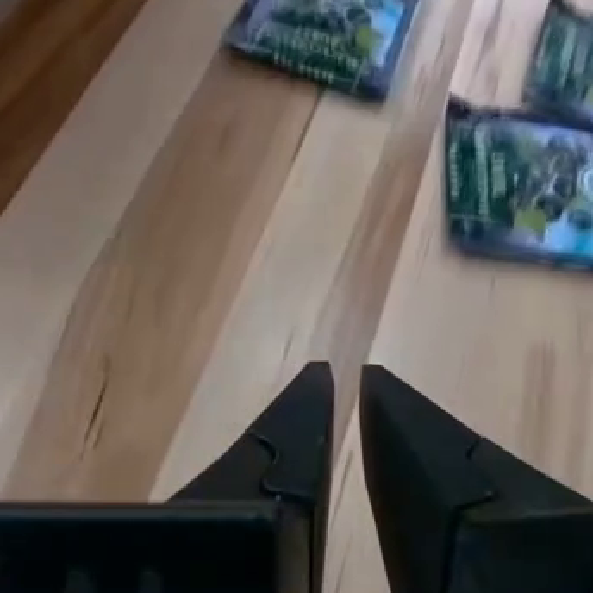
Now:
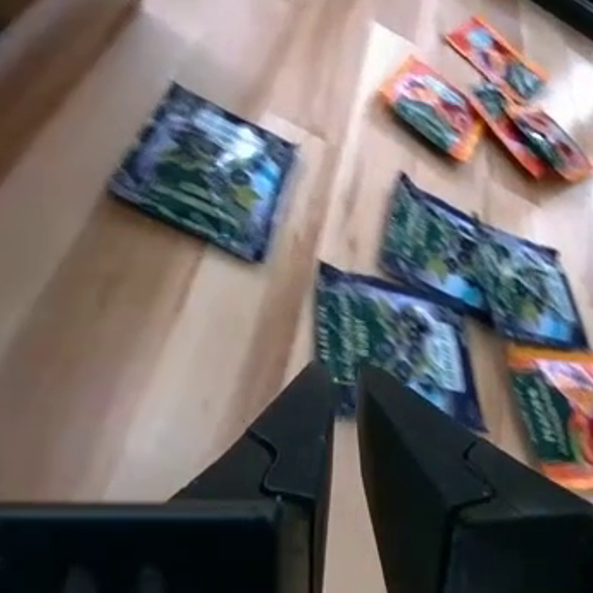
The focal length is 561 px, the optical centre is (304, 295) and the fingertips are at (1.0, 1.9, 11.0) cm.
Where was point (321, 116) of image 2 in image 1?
out of view
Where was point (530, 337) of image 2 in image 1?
out of view
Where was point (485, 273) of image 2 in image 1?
out of view
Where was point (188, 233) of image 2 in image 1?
[304, 79]
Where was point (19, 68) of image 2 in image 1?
out of view
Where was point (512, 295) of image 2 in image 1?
out of view
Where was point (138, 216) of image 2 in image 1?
[254, 67]
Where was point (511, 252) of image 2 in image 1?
out of view
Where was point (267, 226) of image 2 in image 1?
[391, 65]
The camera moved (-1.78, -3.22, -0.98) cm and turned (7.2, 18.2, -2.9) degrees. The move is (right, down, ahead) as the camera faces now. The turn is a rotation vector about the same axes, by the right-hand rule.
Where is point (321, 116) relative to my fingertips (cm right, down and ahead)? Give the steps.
Same point in image 1: out of view, so can't triangulate
Estimated depth ~ 29.3 cm
Right of the camera = (x - centre x) * depth / focal length = (321 - 304) * 29.3 / 561 = 0.9 cm
Down from the camera = (y - centre y) * depth / focal length = (116 - 295) * 29.3 / 561 = -9.3 cm
Offset = (right, down, depth) - fingertips = (0.9, -9.3, 29.3) - (1.0, 1.9, 11.0) = (-0.1, -11.2, 18.3) cm
Would the fingertips close on that exact spot? no
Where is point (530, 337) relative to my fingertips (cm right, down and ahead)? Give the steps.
Same point in image 1: out of view, so can't triangulate
Estimated depth ~ 26.3 cm
Right of the camera = (x - centre x) * depth / focal length = (530 - 304) * 26.3 / 561 = 10.6 cm
Down from the camera = (y - centre y) * depth / focal length = (337 - 295) * 26.3 / 561 = 2.0 cm
Offset = (right, down, depth) - fingertips = (10.6, 2.0, 26.3) - (1.0, 1.9, 11.0) = (9.6, 0.1, 15.3) cm
Would the fingertips close on that exact spot? no
